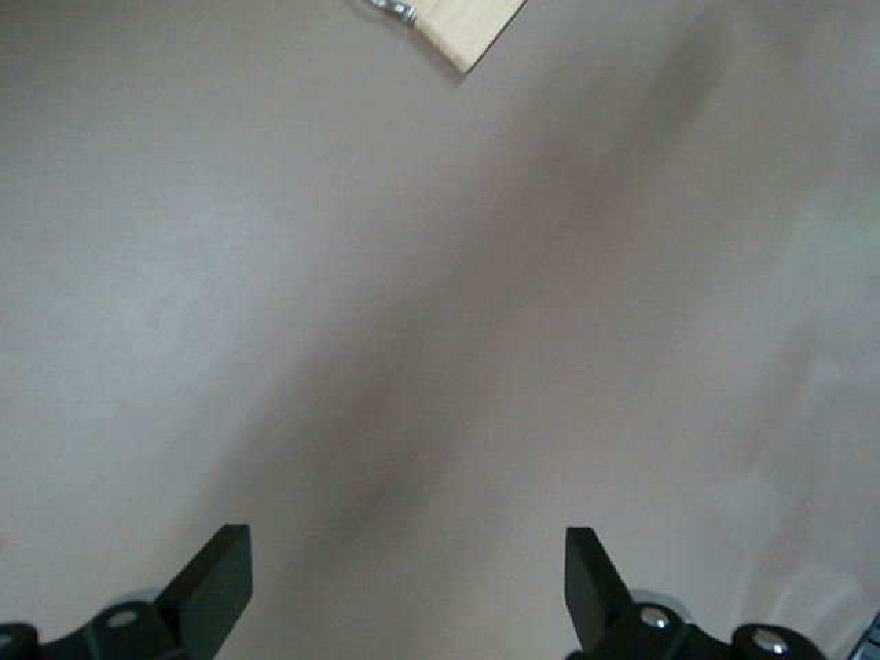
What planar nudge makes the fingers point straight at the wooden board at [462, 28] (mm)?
26 mm right, 304 mm up.
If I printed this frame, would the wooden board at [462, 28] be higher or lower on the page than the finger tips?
Higher.
